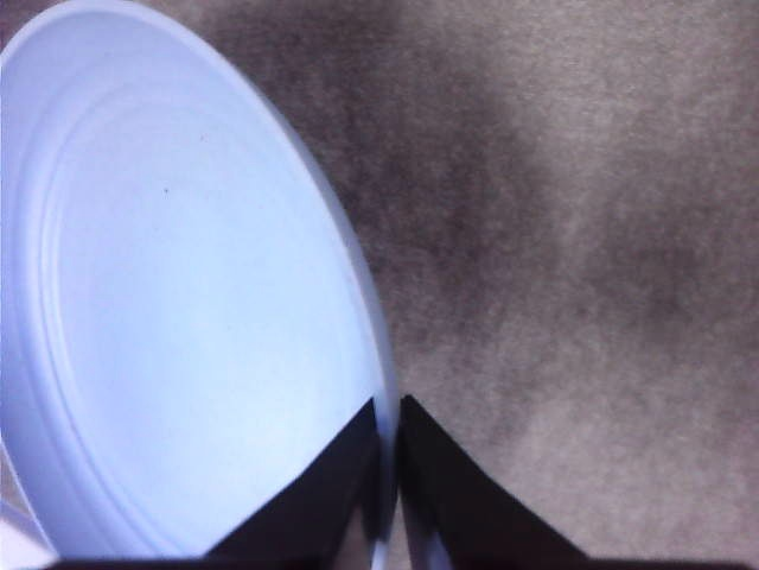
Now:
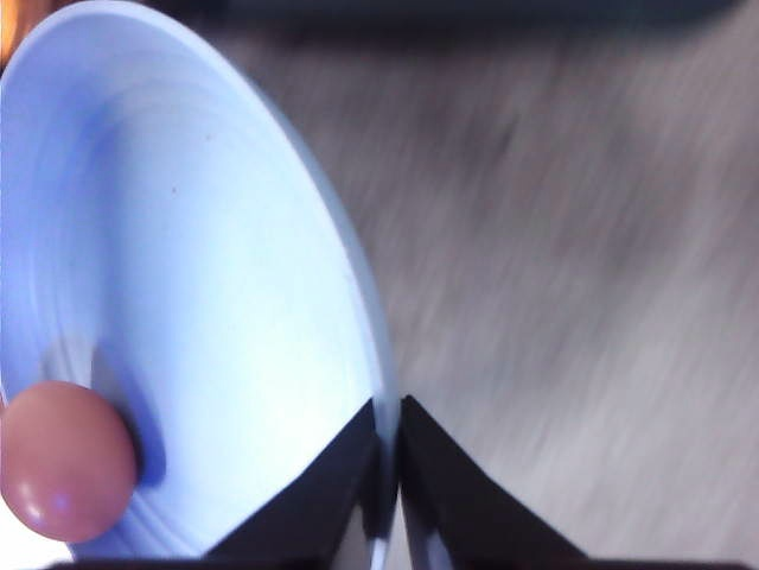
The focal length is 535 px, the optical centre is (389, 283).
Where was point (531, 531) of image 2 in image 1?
on the gripper
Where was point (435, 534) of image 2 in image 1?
on the gripper
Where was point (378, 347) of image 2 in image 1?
moved
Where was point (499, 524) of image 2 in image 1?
on the gripper
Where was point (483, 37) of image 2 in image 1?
out of view
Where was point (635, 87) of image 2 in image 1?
out of view
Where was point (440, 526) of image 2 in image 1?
on the gripper
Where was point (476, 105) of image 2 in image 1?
out of view
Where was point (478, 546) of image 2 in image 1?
on the gripper
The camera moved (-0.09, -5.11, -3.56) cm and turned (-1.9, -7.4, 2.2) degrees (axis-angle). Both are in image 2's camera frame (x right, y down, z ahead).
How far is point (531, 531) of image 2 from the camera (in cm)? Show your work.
Same point in image 1: it moves with the camera, so can't triangulate
Estimated depth ~ 7.1 cm
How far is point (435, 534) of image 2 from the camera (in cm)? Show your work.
Same point in image 1: it moves with the camera, so can't triangulate
Estimated depth ~ 7.3 cm
